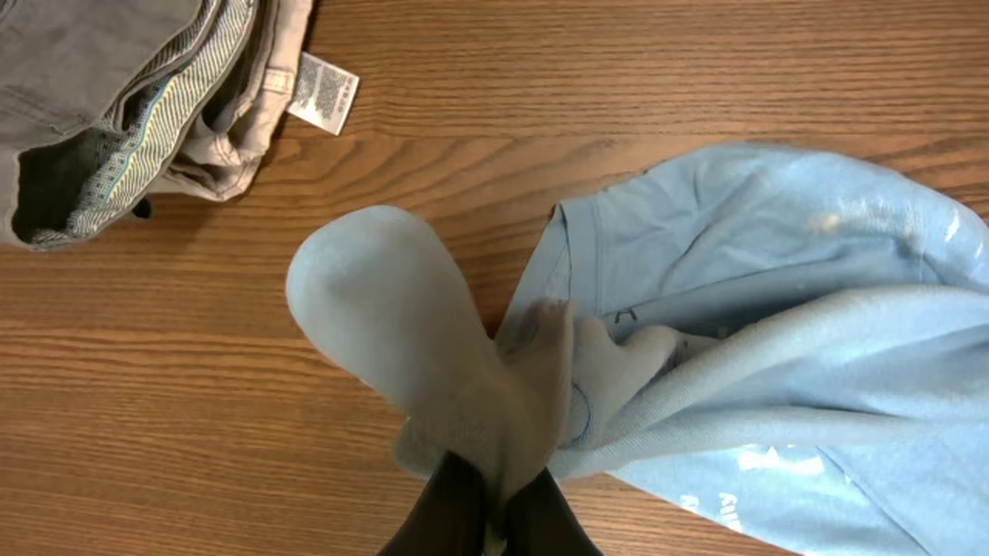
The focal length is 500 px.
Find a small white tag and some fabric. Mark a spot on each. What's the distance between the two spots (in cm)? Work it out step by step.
Small white tag: at (325, 84), depth ≈ 29.6 cm
Fabric: at (770, 271), depth ≈ 27.1 cm
Gap in the image plane ≈ 27.4 cm
Depth gap = 29.6 - 27.1 = 2.5 cm
Total distance = sqrt(gap in the image plane^2 + depth gap^2) = sqrt(27.4^2 + 2.5^2) = 27.5 cm
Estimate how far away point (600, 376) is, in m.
0.268
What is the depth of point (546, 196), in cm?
28.8
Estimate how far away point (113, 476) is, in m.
0.327
